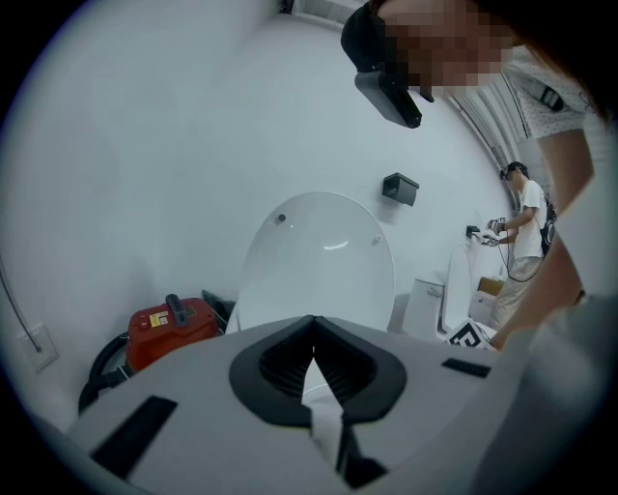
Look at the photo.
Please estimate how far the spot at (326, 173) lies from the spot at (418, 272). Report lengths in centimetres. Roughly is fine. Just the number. 86
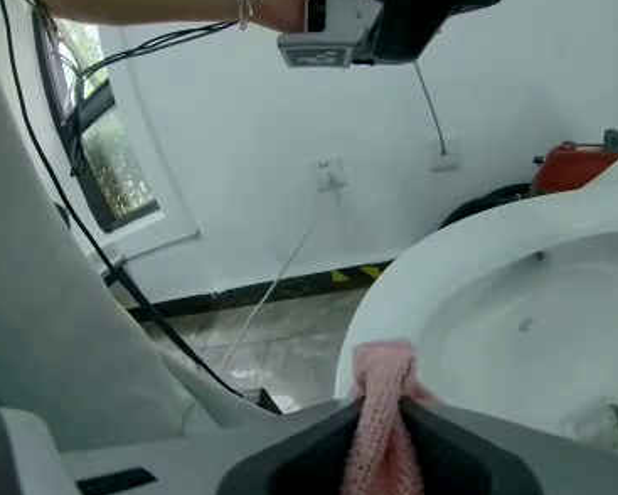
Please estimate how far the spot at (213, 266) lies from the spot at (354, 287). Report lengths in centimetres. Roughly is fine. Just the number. 55
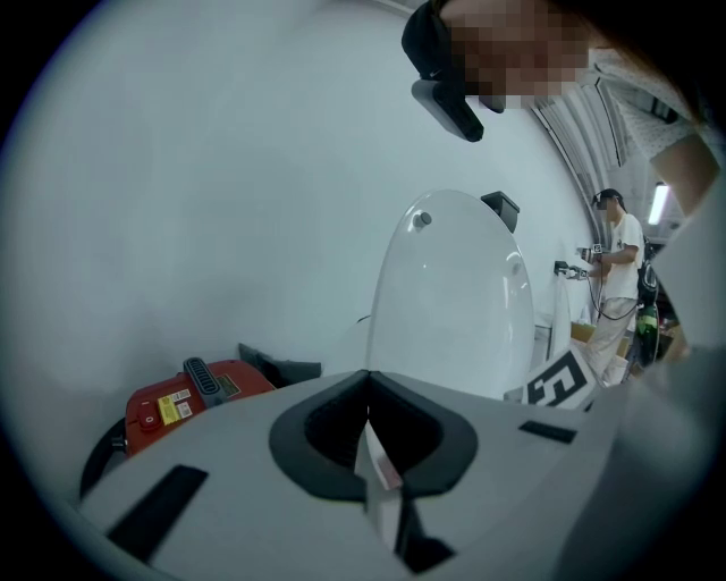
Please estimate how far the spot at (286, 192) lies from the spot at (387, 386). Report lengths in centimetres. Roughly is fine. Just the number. 52
